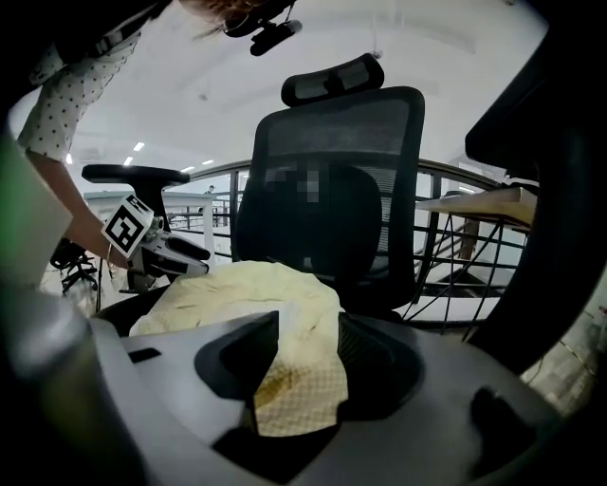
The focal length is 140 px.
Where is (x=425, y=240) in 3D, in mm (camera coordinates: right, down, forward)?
(713, -11, 706)

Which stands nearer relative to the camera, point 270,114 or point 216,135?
point 270,114

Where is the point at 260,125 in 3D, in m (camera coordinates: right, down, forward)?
(-0.170, -0.430, 0.423)

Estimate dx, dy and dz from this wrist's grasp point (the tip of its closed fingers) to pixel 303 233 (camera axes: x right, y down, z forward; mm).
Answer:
(1, -73, 231)

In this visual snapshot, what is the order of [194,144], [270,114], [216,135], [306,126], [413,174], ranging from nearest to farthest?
[413,174]
[306,126]
[270,114]
[194,144]
[216,135]

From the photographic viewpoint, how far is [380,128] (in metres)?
0.26

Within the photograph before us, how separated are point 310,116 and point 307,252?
0.41 m

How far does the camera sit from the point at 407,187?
22.7 cm

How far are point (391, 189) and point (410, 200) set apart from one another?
0.05m

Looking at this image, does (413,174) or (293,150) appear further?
(293,150)

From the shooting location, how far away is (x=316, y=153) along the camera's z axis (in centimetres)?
32.7

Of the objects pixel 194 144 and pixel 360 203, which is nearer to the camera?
pixel 360 203

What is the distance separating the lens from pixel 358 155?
28.4cm

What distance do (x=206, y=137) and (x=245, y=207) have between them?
184.67 inches

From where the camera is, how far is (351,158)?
29.1 cm

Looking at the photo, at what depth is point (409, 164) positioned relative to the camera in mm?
221

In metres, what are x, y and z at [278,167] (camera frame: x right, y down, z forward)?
(-0.079, -0.212, 0.369)

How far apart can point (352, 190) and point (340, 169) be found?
0.192ft

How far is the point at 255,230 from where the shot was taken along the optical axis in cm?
38.5

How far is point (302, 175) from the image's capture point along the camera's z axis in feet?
1.11

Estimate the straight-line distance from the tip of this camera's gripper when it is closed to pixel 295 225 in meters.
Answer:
0.26

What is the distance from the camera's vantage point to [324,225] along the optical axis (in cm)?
31.8

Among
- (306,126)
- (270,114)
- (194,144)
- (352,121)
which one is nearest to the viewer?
(352,121)

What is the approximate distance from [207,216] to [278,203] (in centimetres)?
87.8

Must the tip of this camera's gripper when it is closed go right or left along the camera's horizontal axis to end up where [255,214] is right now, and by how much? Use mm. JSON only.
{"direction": "left", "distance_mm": 136}

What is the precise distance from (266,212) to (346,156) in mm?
245
